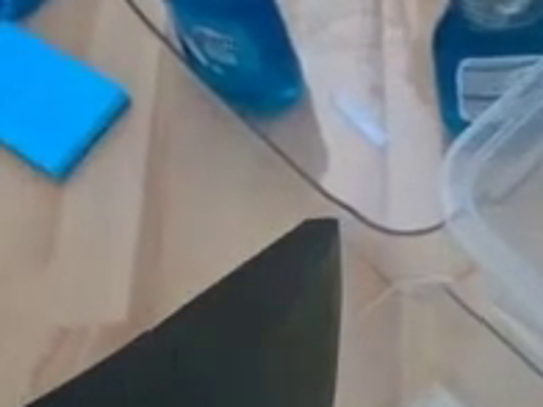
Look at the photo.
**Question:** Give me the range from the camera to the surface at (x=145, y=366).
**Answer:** 72 millimetres.

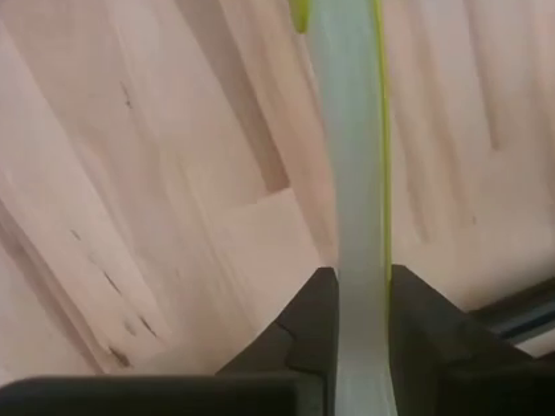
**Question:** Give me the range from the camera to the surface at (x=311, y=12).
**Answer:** 85 millimetres.

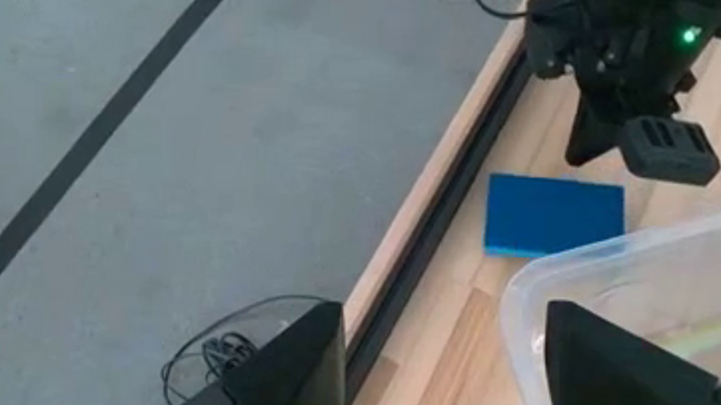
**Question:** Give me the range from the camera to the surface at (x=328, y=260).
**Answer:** 1431 millimetres.

